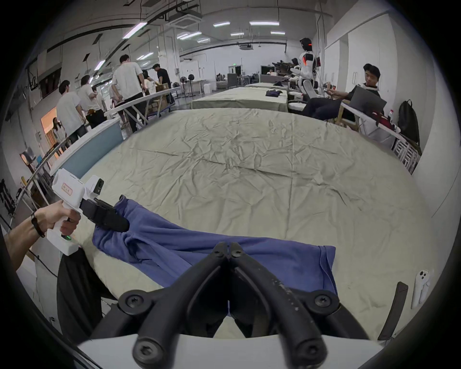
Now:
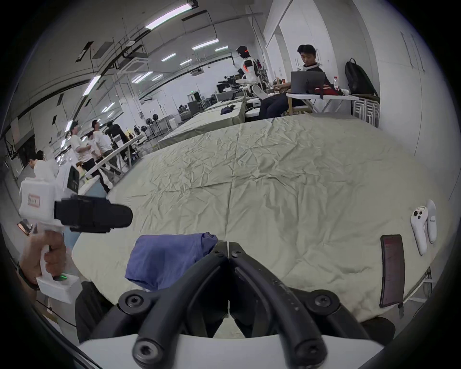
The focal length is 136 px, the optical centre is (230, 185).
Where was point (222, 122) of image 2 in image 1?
[267, 104]
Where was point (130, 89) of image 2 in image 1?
[173, 43]
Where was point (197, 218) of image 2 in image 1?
[249, 210]
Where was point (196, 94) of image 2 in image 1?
[237, 67]
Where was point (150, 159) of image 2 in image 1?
[183, 116]
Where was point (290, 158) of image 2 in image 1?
[348, 175]
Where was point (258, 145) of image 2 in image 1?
[316, 146]
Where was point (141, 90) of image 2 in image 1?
[183, 48]
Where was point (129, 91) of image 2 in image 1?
[171, 46]
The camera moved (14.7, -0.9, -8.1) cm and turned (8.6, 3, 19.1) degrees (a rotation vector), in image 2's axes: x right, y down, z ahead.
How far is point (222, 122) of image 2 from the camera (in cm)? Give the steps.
Same point in image 1: (267, 104)
Lens distortion: too large to triangulate
Estimated depth ~ 140.5 cm
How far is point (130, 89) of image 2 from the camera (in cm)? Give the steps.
Same point in image 1: (173, 43)
Lens distortion: too large to triangulate
Estimated depth ~ 520.2 cm
